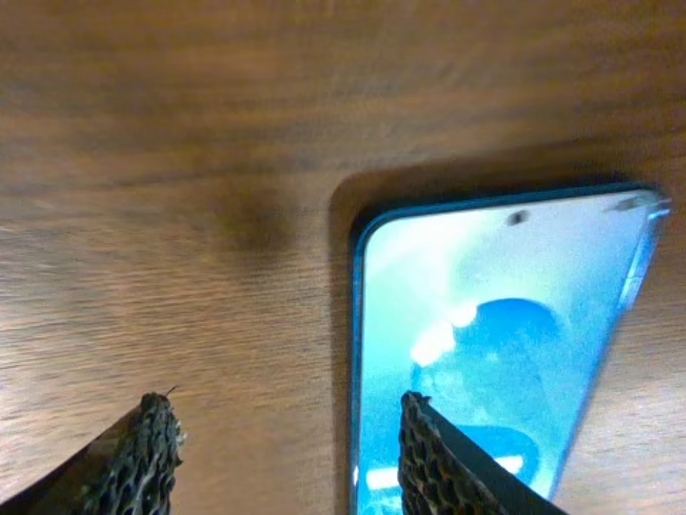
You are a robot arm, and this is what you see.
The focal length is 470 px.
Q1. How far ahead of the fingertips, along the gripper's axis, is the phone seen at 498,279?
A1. 1.0 in along the approach axis.

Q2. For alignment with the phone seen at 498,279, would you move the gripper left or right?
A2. My answer: right.

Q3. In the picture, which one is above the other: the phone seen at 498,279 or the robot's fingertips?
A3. The phone seen at 498,279 appears above the robot's fingertips in the picture.

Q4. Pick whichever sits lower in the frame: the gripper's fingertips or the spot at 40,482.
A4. In the frame, the spot at 40,482 appears lower than the gripper's fingertips.

